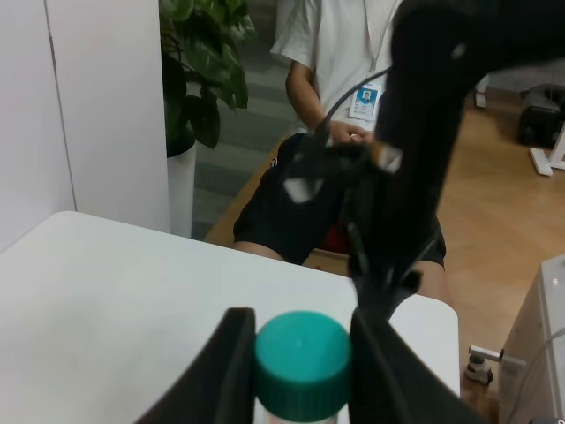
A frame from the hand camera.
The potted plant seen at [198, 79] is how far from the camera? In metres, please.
1.40 metres.
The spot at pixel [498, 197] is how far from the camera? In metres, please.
2.45 metres.
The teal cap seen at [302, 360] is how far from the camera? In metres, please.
0.11 metres.
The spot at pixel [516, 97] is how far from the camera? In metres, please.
3.65 metres.
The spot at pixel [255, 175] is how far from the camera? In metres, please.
2.31 metres.
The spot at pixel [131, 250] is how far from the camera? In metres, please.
0.69 metres.
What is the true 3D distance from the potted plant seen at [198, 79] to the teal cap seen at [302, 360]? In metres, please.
1.37 metres.
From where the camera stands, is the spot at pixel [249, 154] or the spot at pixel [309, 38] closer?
The spot at pixel [309, 38].
